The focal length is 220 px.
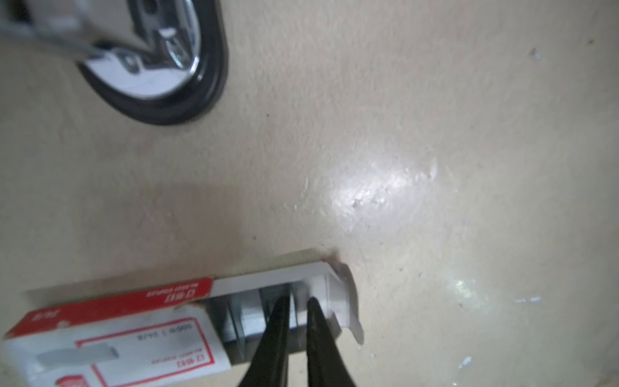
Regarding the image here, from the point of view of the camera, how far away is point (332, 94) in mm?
69

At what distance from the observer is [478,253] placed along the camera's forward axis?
100 mm

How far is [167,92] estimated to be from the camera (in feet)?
0.183

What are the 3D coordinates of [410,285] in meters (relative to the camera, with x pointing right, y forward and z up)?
(0.054, 0.103, -0.044)

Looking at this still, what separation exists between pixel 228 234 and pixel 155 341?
0.153 feet

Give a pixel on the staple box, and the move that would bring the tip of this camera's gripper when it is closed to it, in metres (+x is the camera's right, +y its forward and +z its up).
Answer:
[134,334], offset (-0.059, -0.015, 0.000)

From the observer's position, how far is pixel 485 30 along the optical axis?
0.067 metres

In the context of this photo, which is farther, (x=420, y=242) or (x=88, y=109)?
(x=420, y=242)

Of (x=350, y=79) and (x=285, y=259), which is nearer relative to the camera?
(x=350, y=79)

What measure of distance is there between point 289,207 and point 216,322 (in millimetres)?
50

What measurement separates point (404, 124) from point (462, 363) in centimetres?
14.6

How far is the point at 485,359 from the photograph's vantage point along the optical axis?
0.132 meters

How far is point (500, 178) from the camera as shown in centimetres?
8.7

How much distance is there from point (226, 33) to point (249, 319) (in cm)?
9.5

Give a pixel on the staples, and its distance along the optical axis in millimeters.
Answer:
(247, 314), 87 millimeters

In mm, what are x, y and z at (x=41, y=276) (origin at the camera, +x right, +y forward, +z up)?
(-95, 81, -31)

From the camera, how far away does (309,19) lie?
0.200ft

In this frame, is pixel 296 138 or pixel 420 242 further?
pixel 420 242

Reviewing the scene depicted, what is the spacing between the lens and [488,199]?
0.090 meters
